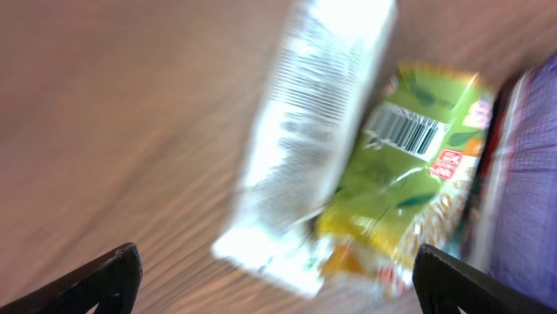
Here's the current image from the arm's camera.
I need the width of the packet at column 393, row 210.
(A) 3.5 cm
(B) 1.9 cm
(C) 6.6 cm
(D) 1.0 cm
C
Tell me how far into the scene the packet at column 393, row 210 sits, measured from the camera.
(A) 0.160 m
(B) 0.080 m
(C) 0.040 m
A
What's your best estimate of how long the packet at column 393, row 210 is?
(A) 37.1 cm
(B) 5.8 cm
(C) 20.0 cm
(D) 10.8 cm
D
